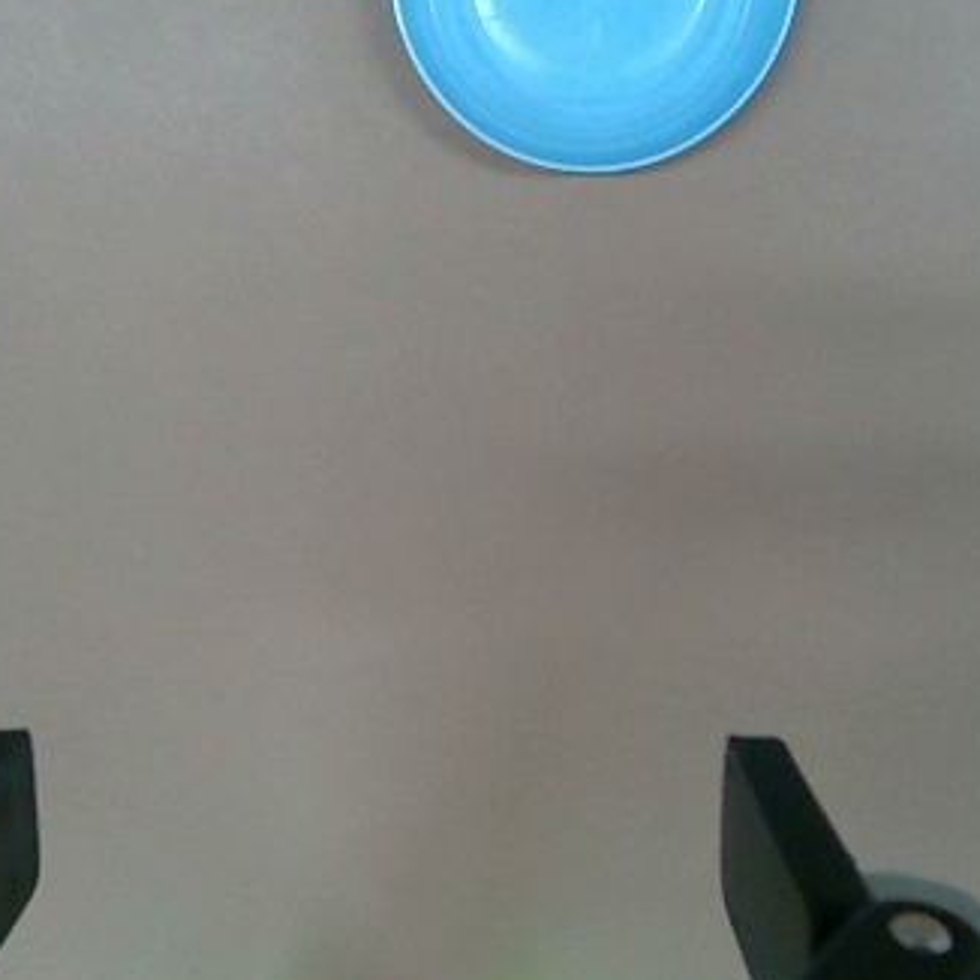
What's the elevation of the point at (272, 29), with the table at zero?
0.0 centimetres.
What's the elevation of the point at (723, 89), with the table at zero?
1.5 centimetres.
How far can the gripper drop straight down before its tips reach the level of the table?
46.9 centimetres.
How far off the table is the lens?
61.9 centimetres.
